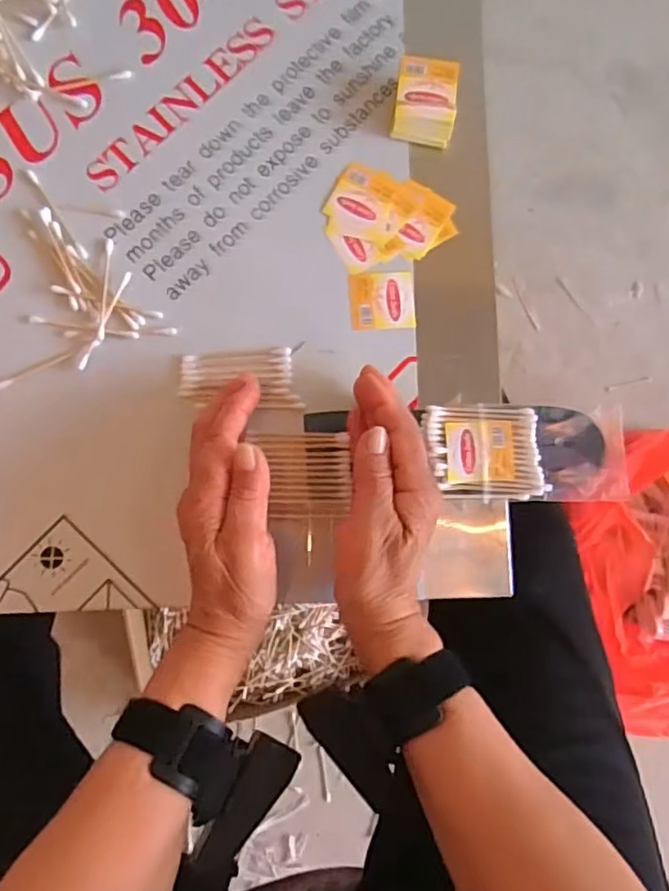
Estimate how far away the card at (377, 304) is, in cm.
41.4
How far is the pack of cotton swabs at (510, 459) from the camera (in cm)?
39.9
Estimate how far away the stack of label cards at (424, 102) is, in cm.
41.9
